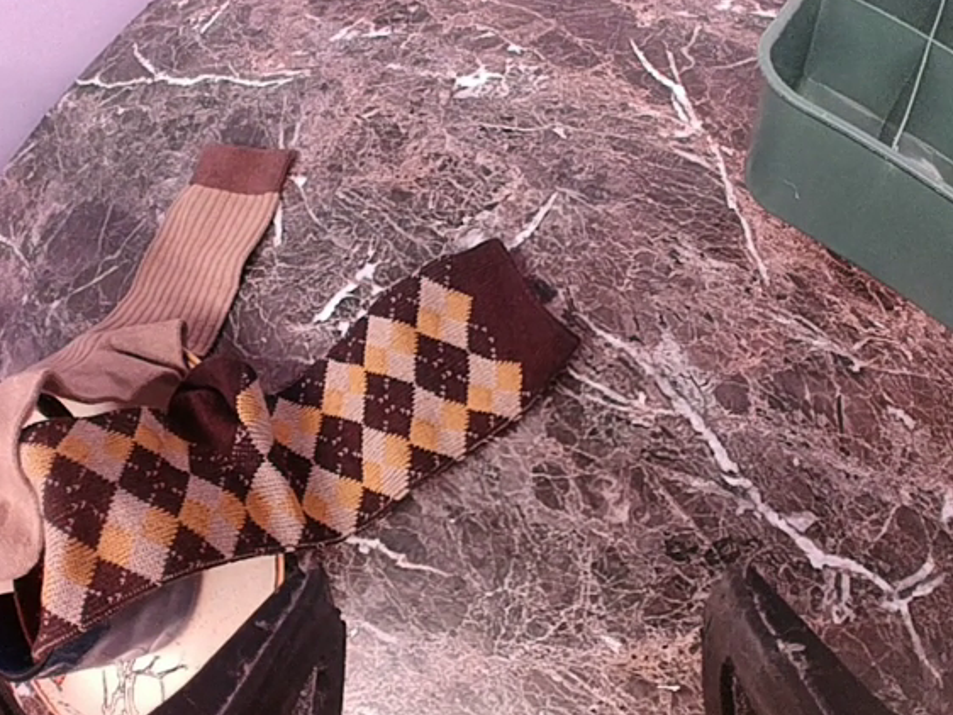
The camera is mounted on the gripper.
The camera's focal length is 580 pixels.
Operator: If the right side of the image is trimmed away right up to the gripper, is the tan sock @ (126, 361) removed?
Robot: No.
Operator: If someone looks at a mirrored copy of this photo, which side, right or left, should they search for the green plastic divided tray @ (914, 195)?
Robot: Left.
